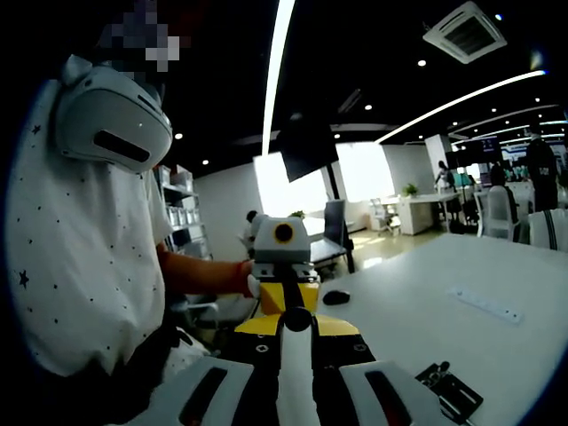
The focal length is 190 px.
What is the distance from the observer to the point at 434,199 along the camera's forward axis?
9.368 feet

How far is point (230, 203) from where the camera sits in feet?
14.160

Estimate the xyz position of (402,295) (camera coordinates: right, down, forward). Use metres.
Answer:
(0.377, 0.237, 0.537)

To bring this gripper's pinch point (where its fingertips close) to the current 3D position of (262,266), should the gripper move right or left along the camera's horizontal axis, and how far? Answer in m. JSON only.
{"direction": "left", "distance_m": 0.044}

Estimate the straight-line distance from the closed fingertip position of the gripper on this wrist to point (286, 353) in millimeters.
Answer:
404

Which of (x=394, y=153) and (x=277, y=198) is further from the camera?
(x=394, y=153)

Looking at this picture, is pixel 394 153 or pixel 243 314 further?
pixel 394 153

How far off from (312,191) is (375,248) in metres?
2.014

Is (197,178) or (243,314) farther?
(197,178)

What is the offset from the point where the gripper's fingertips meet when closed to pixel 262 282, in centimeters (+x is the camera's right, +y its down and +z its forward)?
(-3.8, 0.2, 8.2)

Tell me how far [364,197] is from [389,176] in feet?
3.819

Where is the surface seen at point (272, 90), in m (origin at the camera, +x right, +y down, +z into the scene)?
(-0.268, -1.791, 2.005)

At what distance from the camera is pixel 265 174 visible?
439.0 cm

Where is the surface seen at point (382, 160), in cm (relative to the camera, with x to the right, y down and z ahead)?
(270.9, -201.7, 499.2)

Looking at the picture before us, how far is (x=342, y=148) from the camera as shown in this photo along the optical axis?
488.2 cm

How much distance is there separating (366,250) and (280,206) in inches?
86.42

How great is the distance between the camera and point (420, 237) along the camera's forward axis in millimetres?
3255

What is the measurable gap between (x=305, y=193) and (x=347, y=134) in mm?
2299

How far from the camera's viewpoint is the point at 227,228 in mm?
4302

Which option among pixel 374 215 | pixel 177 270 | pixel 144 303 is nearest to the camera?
pixel 144 303

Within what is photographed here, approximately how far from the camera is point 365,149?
4963mm

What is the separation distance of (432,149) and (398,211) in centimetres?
347.0

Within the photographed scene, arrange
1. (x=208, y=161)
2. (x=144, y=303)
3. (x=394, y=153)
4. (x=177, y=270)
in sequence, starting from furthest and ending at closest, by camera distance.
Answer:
(x=394, y=153), (x=208, y=161), (x=177, y=270), (x=144, y=303)

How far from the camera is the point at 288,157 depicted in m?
1.207

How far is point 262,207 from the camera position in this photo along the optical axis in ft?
14.400

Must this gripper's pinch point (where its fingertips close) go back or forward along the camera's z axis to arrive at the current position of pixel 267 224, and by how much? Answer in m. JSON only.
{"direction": "forward", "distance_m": 0.131}

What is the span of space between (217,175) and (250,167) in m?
0.845
